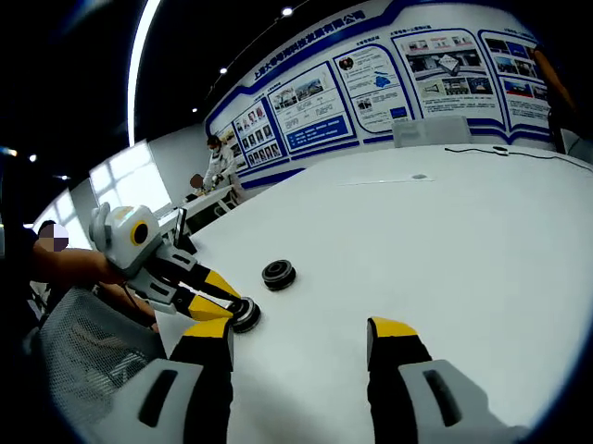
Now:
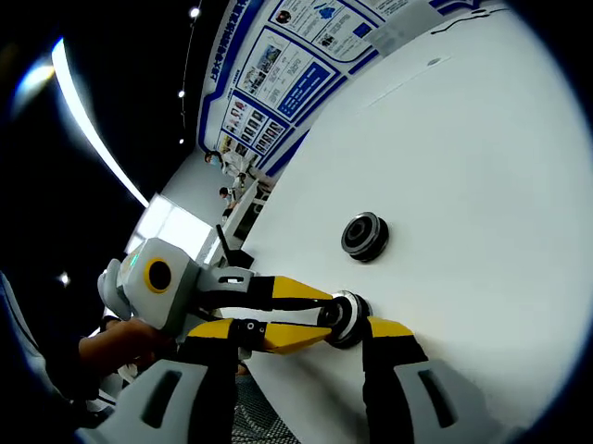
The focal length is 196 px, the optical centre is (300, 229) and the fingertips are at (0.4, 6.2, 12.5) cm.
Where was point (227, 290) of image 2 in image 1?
[176, 264]
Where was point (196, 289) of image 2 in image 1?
[155, 254]
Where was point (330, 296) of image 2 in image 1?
[239, 297]
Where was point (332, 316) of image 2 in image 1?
[236, 308]
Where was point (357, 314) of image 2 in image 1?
[249, 313]
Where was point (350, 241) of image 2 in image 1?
[268, 272]
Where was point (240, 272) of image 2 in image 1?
[189, 256]
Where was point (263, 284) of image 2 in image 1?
[201, 271]
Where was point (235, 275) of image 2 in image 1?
[185, 257]
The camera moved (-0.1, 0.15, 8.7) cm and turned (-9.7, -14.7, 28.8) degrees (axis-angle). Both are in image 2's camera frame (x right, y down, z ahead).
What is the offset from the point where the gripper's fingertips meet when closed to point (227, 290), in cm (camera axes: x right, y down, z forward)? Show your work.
Same point in image 1: (176, 264)
Lens distortion: too large to triangulate
Depth: about 15.2 cm
Right of the camera: about -6.1 cm
Down from the camera: about 5.2 cm
From the fingertips = (right, down, depth) - fingertips = (-6.1, 5.2, 15.2) - (0.4, 6.2, 12.5) = (-6.5, -1.0, 2.7) cm
If I closed now, would that point be between the fingertips? no
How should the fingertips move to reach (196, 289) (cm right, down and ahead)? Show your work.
Same point in image 1: (155, 254)
Lens distortion: too large to triangulate
Depth: about 15.6 cm
Right of the camera: about -9.5 cm
Down from the camera: about 5.5 cm
From the fingertips = (right, down, depth) - fingertips = (-9.5, 5.5, 15.6) - (0.4, 6.2, 12.5) = (-9.9, -0.7, 3.1) cm
If I closed now, would that point be between the fingertips? no
